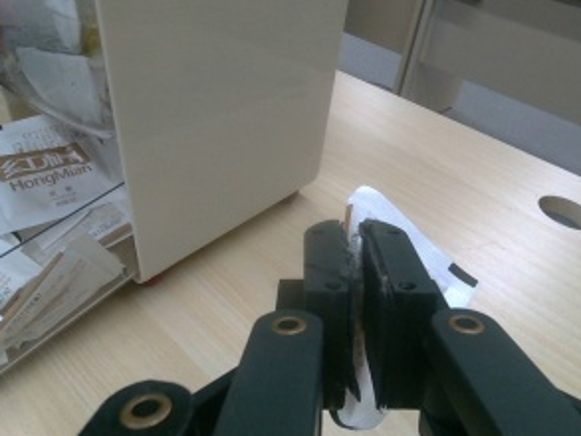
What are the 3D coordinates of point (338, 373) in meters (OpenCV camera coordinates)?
(0.009, 0.029, 0.079)

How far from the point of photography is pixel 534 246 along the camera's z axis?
322mm

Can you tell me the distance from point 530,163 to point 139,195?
0.392m

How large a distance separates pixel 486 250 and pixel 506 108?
1.447 meters

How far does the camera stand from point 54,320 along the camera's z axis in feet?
0.662

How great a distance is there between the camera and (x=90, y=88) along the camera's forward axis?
0.543ft

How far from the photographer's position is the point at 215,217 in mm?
252

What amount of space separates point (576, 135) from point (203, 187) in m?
1.576

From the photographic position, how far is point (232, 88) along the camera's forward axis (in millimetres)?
212

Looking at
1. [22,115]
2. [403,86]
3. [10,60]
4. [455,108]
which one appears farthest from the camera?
[455,108]

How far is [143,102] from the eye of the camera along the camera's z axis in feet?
0.586

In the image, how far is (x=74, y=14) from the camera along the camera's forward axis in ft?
0.500

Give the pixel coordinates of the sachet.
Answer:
(435, 260)

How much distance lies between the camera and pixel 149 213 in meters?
0.211

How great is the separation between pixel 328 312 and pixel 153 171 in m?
0.144

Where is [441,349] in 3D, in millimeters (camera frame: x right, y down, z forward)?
(23, 20, 65)

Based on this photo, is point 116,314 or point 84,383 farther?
point 116,314

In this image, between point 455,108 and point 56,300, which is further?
point 455,108
